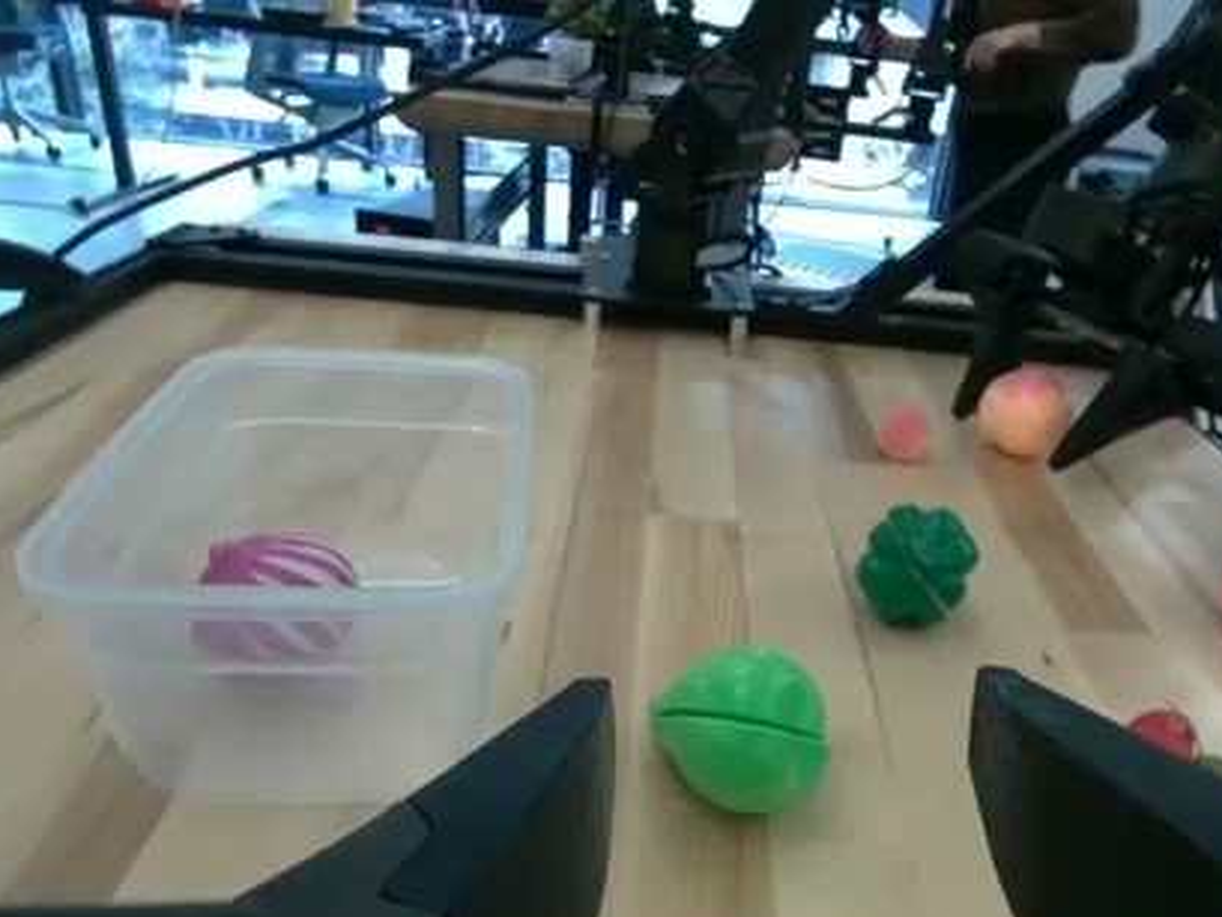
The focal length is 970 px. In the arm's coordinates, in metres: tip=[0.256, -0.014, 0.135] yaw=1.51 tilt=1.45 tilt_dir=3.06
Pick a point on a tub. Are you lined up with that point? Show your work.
Tub: at (282, 554)
Where the gripper would land, going straight down: below the picture
Error right in the picture ≈ -0.130 m
Error up in the picture ≈ 0.178 m
Picture right, in the arm's axes = (cos(yaw), sin(yaw)) = (cos(1.51), sin(1.51)) = (0.061, 0.998)
Picture up, in the arm's axes = (-sin(yaw), cos(yaw)) = (-0.998, 0.061)
Move = error right × picture right + error up × picture up = -0.130 × (0.061, 0.998) + 0.178 × (-0.998, 0.061) = (-0.186, -0.119) m
New position = tip + move = (0.256, -0.014) + (-0.186, -0.119) = (0.070, -0.133) m
Distance to move = √((-0.186)² + (-0.119)²) = 0.221 m
Lined up (within 0.02 m)? 0.221 ≥ 0.02, so no
